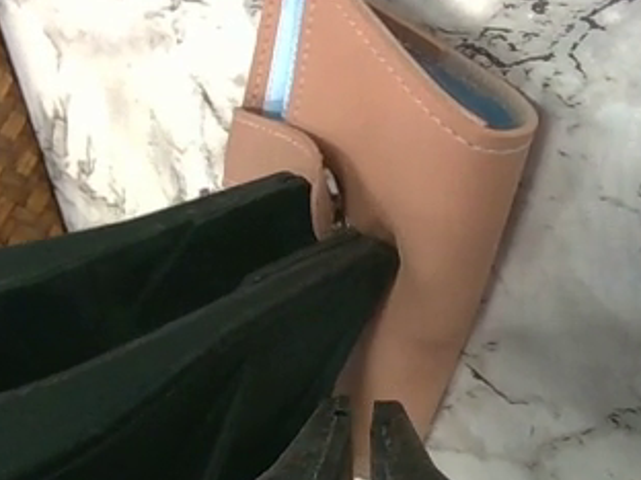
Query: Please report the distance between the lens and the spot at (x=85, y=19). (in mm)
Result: About 311 millimeters.
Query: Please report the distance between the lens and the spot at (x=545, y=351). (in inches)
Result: Its depth is about 6.3 inches.
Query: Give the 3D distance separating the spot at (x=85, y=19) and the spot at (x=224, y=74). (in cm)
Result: Approximately 10.0 centimeters.
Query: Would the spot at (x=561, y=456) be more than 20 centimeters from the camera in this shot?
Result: No.
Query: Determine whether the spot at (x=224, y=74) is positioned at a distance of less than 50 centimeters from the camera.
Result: Yes.
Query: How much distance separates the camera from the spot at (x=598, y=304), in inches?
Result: I'd estimate 5.7 inches.
